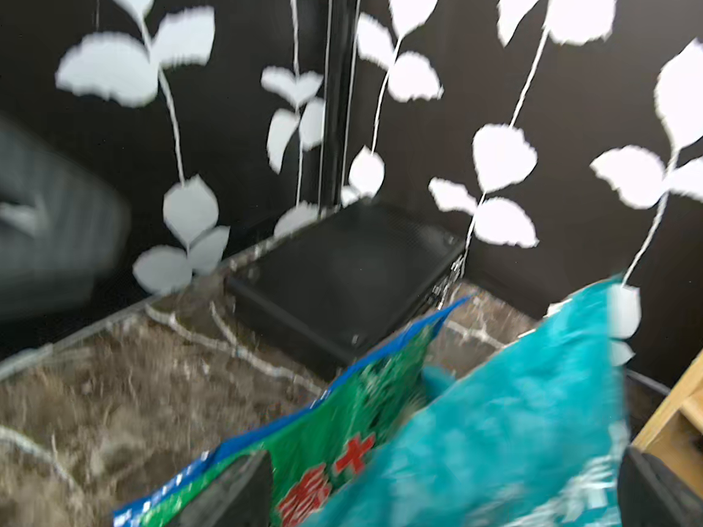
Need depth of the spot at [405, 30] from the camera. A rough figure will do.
~23 inches
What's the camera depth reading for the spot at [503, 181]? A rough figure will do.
~23 inches
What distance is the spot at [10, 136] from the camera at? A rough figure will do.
~17 inches
